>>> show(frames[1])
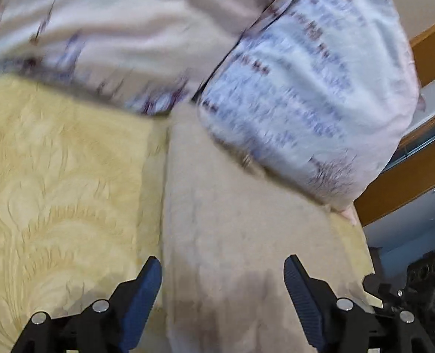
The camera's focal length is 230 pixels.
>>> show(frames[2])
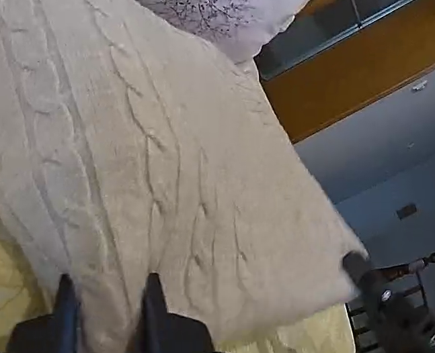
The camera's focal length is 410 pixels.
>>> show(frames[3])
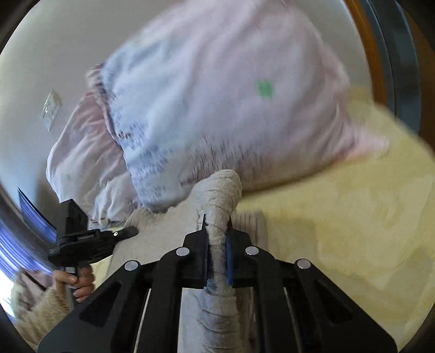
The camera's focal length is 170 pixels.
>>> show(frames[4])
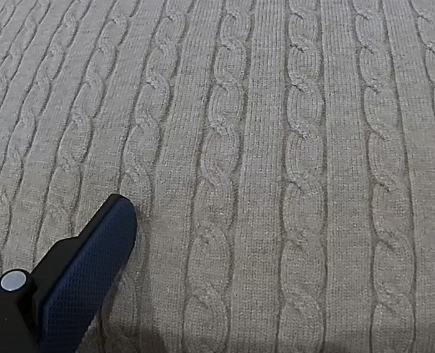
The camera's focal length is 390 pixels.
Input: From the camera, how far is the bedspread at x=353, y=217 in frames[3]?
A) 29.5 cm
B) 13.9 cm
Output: B
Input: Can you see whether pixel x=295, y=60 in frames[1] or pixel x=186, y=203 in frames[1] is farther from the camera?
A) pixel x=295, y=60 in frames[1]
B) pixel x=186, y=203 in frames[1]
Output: A
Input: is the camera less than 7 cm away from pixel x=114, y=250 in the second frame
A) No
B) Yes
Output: A
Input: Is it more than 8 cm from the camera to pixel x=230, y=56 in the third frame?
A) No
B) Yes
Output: B
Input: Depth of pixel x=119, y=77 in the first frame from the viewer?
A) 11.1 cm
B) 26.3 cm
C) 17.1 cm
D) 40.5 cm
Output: C
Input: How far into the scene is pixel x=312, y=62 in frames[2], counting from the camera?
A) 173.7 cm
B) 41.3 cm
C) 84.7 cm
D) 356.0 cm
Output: A
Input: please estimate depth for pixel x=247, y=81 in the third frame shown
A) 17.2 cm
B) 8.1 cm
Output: A
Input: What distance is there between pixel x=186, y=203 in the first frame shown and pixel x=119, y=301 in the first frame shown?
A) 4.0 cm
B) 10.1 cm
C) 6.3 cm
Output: B
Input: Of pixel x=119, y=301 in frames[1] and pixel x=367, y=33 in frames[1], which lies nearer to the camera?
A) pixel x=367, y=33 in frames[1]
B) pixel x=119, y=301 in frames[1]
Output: B
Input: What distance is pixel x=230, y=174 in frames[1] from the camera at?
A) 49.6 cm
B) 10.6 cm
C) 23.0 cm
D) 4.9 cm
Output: C
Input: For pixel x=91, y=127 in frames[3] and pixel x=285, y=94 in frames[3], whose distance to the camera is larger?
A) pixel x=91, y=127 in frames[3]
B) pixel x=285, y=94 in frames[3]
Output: A
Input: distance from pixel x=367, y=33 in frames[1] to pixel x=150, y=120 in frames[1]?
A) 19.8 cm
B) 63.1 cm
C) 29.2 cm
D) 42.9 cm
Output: C
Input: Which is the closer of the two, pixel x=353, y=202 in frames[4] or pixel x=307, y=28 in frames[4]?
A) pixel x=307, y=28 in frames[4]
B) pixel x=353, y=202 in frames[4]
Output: B
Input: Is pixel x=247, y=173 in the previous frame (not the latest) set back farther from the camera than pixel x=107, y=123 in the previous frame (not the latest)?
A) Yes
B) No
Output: B
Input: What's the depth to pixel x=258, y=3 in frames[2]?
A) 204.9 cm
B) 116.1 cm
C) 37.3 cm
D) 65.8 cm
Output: C
